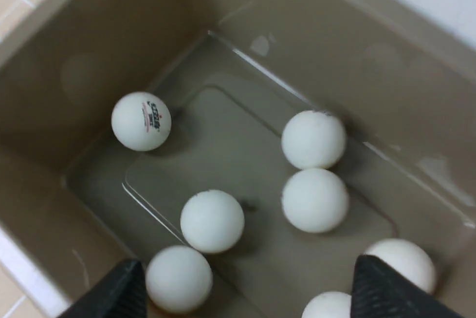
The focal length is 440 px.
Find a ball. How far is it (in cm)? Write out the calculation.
Location: (141, 116)
Endpoints: (111, 121), (171, 121)
Span in pixels = 171 − 111 = 60 px
Real span ≈ 3.9 cm
Depth = focal length × real span / span in pixels = 440 × 3.9 / 60 = 28.6 cm
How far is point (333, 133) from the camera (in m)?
0.27
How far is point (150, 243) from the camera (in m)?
0.30
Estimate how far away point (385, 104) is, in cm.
26.4
